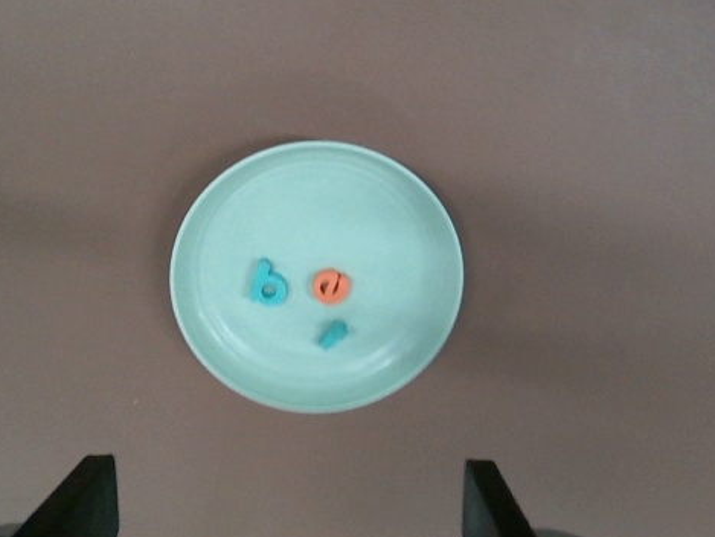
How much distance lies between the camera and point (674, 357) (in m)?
0.470

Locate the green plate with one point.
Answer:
(377, 225)

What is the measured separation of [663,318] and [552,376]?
0.094 m

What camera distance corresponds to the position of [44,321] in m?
0.422

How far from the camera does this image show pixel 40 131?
0.374 metres

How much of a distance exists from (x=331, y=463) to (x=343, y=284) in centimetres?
16.2

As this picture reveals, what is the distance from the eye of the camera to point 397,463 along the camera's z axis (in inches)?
19.18

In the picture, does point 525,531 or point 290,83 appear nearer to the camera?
point 525,531

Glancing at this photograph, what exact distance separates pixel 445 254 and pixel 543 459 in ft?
0.701

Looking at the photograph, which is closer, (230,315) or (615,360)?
(230,315)

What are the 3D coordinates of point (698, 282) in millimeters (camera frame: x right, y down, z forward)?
(255, 11, 448)

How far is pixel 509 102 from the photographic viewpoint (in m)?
0.390

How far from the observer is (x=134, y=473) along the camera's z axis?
1.558 feet

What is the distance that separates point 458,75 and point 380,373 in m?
0.215

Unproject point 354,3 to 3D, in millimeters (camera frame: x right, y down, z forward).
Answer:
(-2, -164, 361)

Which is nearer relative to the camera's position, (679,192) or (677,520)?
(679,192)

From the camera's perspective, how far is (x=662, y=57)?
1.269 feet

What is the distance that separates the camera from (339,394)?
44.1 cm
